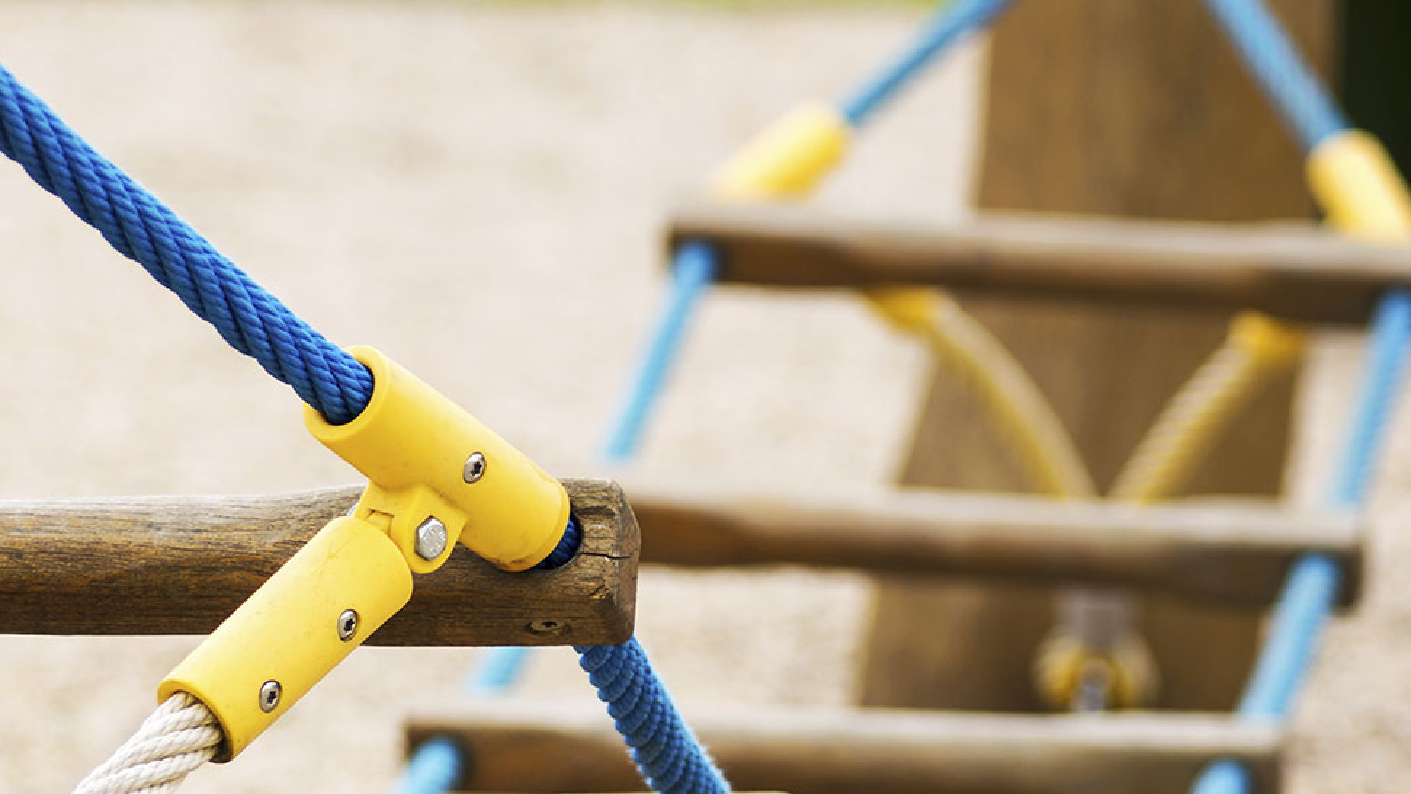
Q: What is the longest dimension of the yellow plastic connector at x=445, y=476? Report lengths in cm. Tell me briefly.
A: Estimated 9.1 centimeters.
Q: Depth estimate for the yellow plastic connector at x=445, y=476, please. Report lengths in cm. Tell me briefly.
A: About 111.3 centimeters from the camera.
